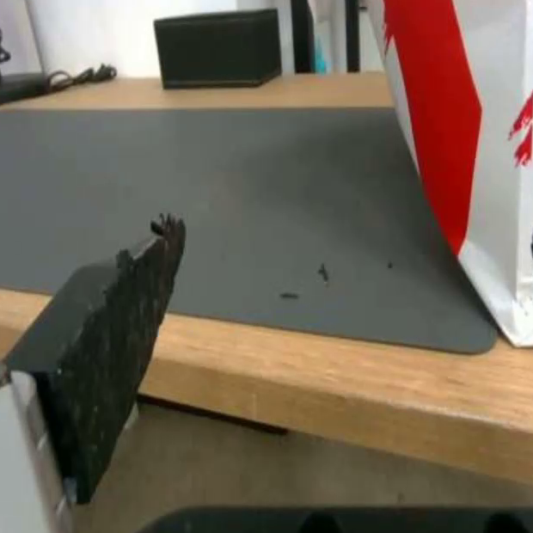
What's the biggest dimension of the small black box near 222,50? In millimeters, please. I'd say 230mm.
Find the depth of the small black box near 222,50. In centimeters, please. About 75cm.
